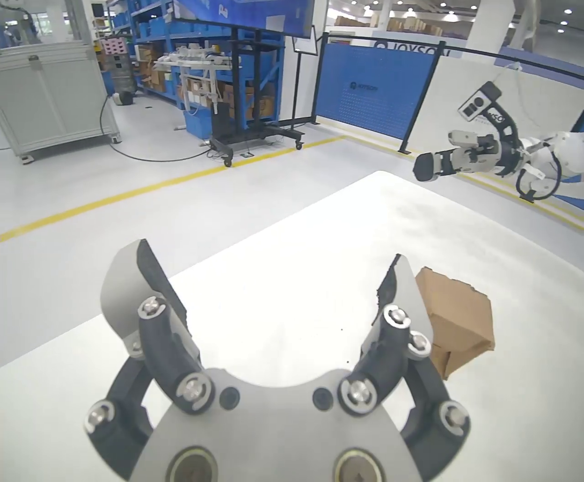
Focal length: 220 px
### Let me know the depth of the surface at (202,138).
2538 millimeters

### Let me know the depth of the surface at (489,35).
2529 millimeters

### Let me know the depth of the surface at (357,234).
445 millimeters

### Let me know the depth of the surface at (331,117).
3261 millimeters

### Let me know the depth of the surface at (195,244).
1246 millimeters

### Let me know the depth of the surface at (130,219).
1374 millimeters

